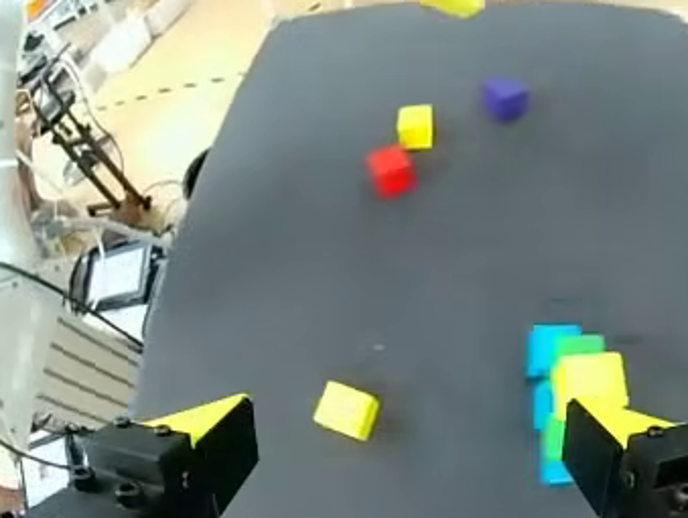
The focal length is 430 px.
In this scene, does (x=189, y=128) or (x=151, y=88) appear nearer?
(x=189, y=128)

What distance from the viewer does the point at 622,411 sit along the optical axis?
75 mm

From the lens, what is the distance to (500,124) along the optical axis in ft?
1.31

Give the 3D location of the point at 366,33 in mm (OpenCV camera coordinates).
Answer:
(20, -314, 543)

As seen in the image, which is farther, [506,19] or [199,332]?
[506,19]

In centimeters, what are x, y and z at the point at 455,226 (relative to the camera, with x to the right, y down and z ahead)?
(9.4, -2.8, 35.3)

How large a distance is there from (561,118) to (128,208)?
5.283 feet

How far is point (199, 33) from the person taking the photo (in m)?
2.38

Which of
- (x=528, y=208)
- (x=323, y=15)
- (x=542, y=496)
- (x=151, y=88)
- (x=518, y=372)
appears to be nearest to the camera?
(x=542, y=496)

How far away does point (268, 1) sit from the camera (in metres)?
2.35

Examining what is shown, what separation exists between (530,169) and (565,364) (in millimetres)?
228

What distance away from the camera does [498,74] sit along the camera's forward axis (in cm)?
44.2

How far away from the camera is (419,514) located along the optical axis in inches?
9.79

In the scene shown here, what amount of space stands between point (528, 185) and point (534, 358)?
168 mm

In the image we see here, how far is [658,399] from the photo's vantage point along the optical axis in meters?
0.24

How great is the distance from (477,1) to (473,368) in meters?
0.24

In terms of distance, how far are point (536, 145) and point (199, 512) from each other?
0.41 m

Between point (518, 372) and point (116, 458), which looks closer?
point (116, 458)

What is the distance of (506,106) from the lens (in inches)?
15.31

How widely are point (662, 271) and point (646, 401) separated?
114mm

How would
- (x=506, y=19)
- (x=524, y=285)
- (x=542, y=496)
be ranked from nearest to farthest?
(x=542, y=496)
(x=524, y=285)
(x=506, y=19)

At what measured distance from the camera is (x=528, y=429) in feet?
0.84

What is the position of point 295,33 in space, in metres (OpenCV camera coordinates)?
(-0.086, -0.340, 0.590)
